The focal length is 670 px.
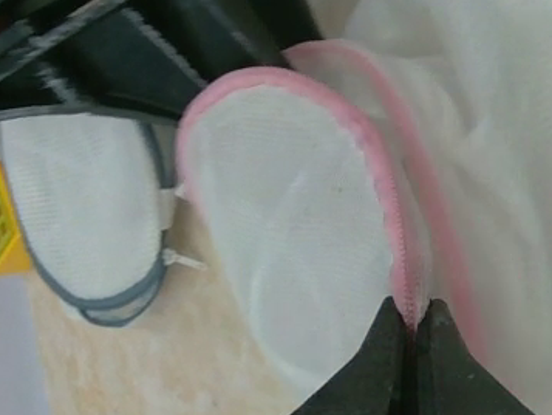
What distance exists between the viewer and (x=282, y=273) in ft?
0.628

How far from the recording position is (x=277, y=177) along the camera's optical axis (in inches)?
7.22

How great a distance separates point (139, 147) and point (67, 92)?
0.541 ft

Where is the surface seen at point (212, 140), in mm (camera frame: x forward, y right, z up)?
(194, -16, 19)

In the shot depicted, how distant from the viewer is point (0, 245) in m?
0.600

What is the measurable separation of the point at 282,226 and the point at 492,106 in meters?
0.084

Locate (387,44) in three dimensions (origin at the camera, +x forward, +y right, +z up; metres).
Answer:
(0.260, 0.044, 0.064)

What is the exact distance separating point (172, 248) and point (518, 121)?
0.828ft

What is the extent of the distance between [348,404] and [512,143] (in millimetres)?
148

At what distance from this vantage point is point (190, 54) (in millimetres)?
220

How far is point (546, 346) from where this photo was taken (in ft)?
0.659

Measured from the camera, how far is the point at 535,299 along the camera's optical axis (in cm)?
20.1

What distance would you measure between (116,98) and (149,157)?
0.518ft

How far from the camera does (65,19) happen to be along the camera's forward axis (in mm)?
217

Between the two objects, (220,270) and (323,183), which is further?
(220,270)

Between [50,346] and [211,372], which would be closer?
[211,372]

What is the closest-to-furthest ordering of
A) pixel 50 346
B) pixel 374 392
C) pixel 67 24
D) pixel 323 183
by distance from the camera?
pixel 374 392
pixel 323 183
pixel 67 24
pixel 50 346

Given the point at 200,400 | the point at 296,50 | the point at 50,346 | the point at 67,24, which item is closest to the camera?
the point at 67,24

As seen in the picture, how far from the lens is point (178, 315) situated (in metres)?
0.452

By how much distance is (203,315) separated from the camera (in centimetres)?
42.9

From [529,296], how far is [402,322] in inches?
3.66

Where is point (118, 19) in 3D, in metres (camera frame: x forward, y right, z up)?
(0.218, -0.046, 0.057)

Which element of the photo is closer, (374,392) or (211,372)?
(374,392)
